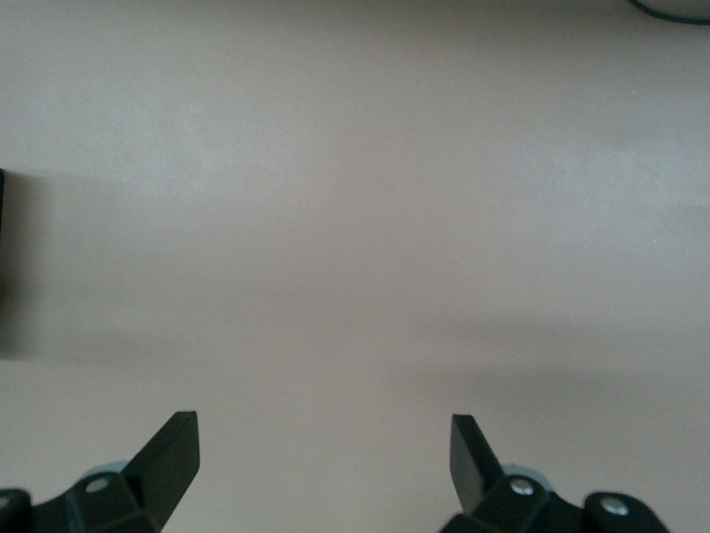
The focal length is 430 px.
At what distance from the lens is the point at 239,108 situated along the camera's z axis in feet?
1.789

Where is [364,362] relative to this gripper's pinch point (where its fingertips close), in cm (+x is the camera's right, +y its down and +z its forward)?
(2.0, 6.7, 41.5)

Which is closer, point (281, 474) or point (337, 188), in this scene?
point (337, 188)

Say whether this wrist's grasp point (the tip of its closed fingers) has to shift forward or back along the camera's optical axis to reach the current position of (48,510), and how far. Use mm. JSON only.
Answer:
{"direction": "back", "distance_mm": 61}

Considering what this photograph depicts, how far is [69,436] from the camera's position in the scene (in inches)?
23.32

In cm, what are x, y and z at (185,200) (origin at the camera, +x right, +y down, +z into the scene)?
(-22.4, -8.8, 55.8)

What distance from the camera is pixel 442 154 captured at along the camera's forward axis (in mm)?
550

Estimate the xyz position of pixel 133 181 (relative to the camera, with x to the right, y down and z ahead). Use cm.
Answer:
(-29.2, -11.3, 55.6)

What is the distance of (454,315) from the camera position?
57.1cm

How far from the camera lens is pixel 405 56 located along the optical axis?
0.537 m

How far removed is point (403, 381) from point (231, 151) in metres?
0.378

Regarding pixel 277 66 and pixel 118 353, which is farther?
pixel 118 353

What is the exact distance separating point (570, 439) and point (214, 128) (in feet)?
2.078

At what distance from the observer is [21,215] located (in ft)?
1.841

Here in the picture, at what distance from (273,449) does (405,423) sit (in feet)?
0.610

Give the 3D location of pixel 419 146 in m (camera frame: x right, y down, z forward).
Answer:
(0.079, -0.156, 0.549)

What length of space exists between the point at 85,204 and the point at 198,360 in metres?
0.252

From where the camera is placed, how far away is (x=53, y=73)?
1.779ft

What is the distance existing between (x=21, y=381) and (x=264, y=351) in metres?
0.339

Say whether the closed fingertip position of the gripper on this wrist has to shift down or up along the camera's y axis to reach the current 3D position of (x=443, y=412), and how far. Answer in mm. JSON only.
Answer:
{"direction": "down", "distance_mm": 137}

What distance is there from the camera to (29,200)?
0.559 m

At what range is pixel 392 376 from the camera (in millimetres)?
580

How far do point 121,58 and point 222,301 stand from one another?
1.098ft

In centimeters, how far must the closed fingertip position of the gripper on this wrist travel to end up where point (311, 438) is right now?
46.4
